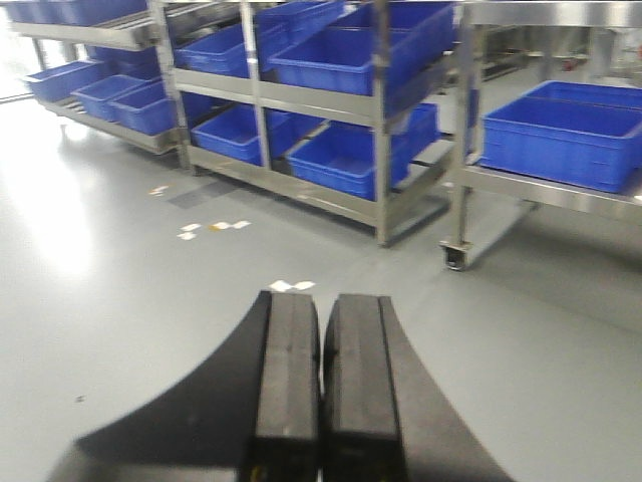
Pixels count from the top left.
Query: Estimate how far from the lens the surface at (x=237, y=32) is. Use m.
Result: 2.414 m
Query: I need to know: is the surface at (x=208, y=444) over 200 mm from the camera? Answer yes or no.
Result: no
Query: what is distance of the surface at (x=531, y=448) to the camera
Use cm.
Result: 109.0 cm
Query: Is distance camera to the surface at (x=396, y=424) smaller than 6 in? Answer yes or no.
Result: yes
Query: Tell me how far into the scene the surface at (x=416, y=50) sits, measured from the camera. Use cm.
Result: 185.3 cm
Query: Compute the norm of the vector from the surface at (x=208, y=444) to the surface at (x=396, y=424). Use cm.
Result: 3.0 cm
